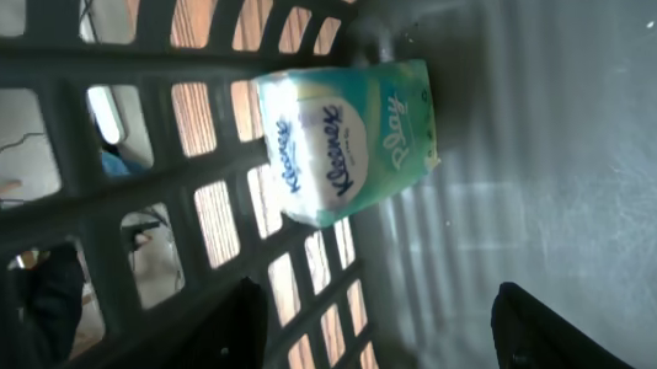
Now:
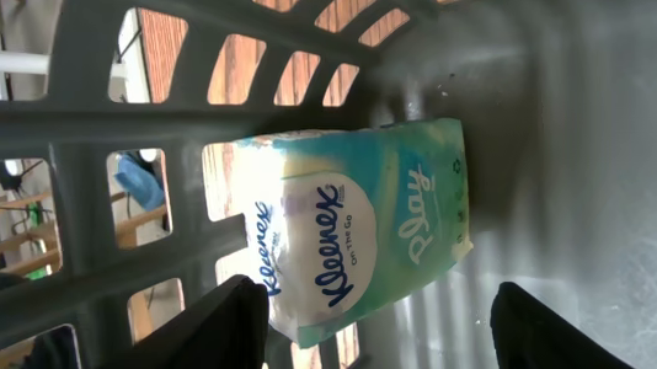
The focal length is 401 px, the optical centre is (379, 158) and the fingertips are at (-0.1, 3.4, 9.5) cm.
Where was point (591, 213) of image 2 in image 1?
[528, 128]
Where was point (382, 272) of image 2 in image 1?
[373, 173]
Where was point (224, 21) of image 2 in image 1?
out of view
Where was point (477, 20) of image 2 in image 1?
out of view
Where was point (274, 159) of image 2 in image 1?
[290, 86]
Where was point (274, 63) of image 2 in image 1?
[279, 17]
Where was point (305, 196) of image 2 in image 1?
[315, 113]
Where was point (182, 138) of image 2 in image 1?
[215, 78]
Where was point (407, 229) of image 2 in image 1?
[390, 141]
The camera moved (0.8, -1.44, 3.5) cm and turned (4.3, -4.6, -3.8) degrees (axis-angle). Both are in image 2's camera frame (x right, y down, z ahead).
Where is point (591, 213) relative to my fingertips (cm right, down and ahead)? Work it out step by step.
In image 1: (528, 128)
Lens distortion: small
Corrected for the turn = (528, 128) rotated by (-4.3, 4.6, 3.8) degrees = (566, 169)
Shift in y = 169 - 213 = -44 px
Pixels from centre = 169 - 158 = 11 px
Depth = (focal length · move down - pixels from centre · move ahead) / shift = (401 · (-1.44) - 11 · 3.5) / (-44) = (-577.44 - 38.5) / (-44) = -615.94 / (-44) = 14.0 cm
Right of the camera = (x - centre x) · depth / focal length = (591 - 379) · 14.0 / 401 = 7.4 cm
Down from the camera = (y - centre y) · depth / focal length = (213 - 158) · 14.0 / 401 = 1.9 cm
From the fingertips = (right, down, depth) - fingertips = (7.4, 1.9, 14.0) - (-0.1, 3.4, 9.5) = (7.5, -1.5, 4.5) cm
Would the fingertips close on that exact spot? no
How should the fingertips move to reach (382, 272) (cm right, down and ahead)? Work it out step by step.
In image 1: (373, 173)
Lens distortion: small
Corrected for the turn = (373, 173) rotated by (-4.3, 4.6, 3.8) degrees = (403, 204)
Shift in y = 204 - 272 = -68 px
Pixels from centre = 204 - 158 = 46 px
Depth = (focal length · move down - pixels from centre · move ahead) / shift = (401 · (-1.44) - 46 · 3.5) / (-68) = (-577.44 - 161) / (-68) = -738.44 / (-68) = 10.9 cm
Right of the camera = (x - centre x) · depth / focal length = (382 - 379) · 10.9 / 401 = 0.1 cm
Down from the camera = (y - centre y) · depth / focal length = (272 - 158) · 10.9 / 401 = 3.1 cm
From the fingertips = (right, down, depth) - fingertips = (0.1, 3.1, 10.9) - (-0.1, 3.4, 9.5) = (0.2, -0.3, 1.4) cm
Would the fingertips close on that exact spot? maybe
